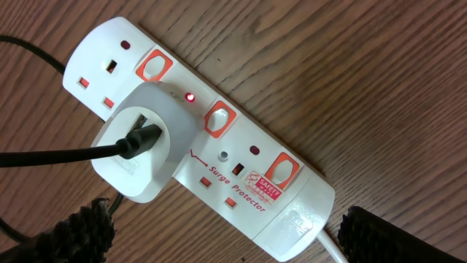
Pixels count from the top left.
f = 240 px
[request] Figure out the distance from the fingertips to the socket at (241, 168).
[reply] about 0.063 m
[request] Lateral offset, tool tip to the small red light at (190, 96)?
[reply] left: 0.027 m
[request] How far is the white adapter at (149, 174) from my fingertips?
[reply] about 0.057 m
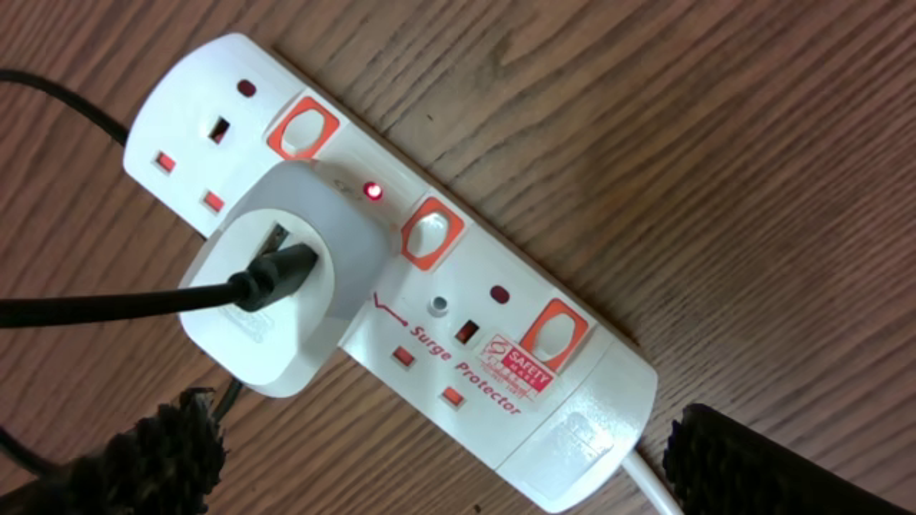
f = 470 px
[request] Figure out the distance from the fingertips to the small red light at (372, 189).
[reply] about 0.086 m
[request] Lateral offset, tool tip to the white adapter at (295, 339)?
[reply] left: 0.044 m
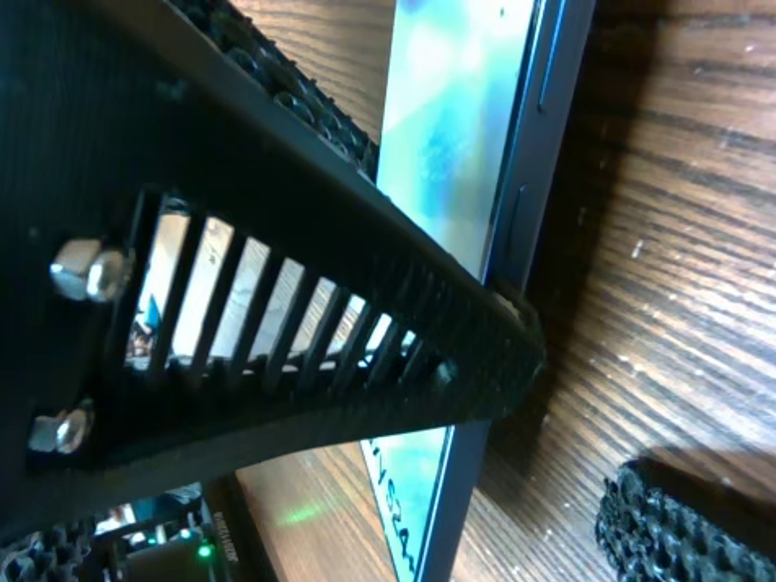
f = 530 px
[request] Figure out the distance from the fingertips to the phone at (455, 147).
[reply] about 0.066 m
